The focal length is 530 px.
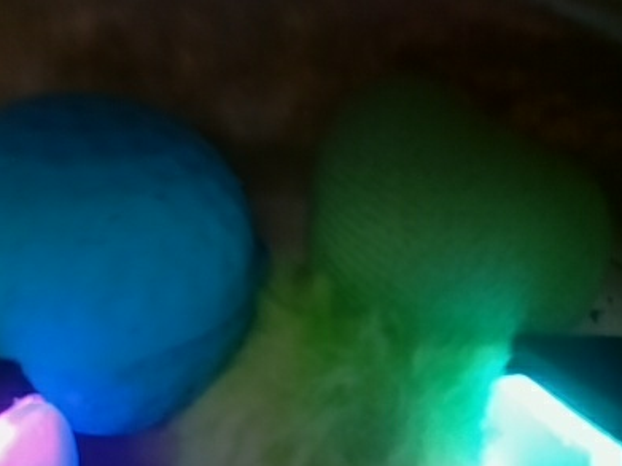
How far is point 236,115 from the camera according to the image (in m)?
0.076

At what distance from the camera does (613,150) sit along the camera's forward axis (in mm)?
78

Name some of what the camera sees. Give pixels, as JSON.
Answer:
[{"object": "blue ball", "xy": [77, 256]}, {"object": "small green plush animal", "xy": [404, 344]}]

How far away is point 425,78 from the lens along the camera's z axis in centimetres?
7.4

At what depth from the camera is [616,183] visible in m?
0.080

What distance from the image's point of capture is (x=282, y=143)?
7.6 centimetres

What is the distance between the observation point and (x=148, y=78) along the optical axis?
74 millimetres

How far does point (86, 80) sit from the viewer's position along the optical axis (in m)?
0.074
